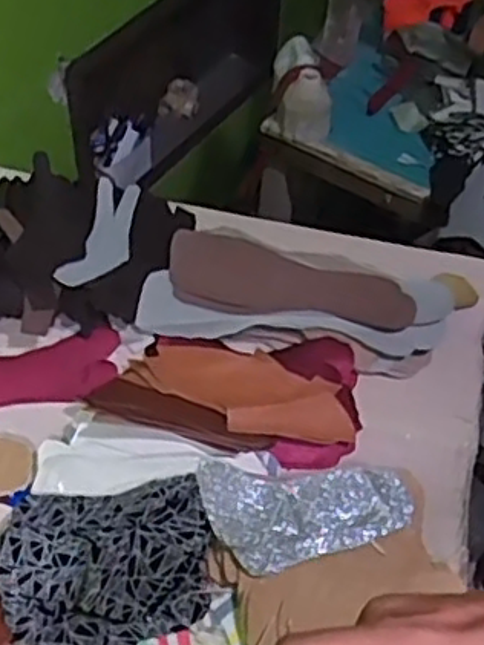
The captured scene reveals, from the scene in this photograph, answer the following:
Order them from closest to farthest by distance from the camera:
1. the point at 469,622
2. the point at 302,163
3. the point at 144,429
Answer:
the point at 469,622 → the point at 144,429 → the point at 302,163

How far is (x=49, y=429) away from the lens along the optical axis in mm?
839

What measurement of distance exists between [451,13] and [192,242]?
76.3 cm

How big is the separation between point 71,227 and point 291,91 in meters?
0.460

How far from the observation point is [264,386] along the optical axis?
0.825 metres

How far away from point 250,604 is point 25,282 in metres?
0.377

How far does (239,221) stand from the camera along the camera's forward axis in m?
0.977

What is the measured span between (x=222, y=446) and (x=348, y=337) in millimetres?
189

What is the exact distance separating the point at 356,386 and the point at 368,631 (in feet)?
1.926

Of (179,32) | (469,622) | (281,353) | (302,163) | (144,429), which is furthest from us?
(179,32)

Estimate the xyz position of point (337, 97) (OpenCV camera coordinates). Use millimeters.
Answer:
(140, -326, 1274)

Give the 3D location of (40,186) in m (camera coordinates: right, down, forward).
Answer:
(-0.212, -0.142, 0.921)

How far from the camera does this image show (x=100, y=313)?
0.872 metres

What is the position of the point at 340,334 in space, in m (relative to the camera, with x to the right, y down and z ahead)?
(0.101, 0.014, 0.881)

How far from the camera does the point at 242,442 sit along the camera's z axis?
2.579 feet

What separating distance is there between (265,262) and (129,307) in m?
0.154

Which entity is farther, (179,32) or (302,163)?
(179,32)

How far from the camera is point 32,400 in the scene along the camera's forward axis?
844 millimetres

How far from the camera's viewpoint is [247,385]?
2.719ft

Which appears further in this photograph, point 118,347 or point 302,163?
point 302,163

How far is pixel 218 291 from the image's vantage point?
35.00 inches

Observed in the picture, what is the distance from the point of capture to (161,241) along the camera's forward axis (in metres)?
0.907
